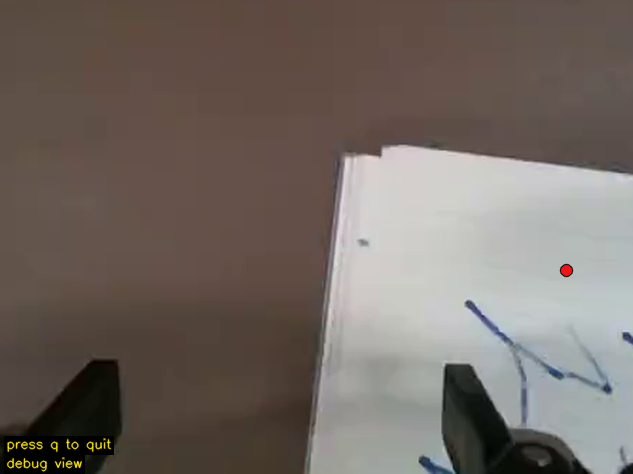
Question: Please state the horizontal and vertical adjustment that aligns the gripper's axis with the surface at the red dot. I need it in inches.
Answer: right by 4.0 inches, up by 0.6 inches

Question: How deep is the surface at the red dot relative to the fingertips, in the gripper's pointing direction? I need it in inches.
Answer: 2.0 inches

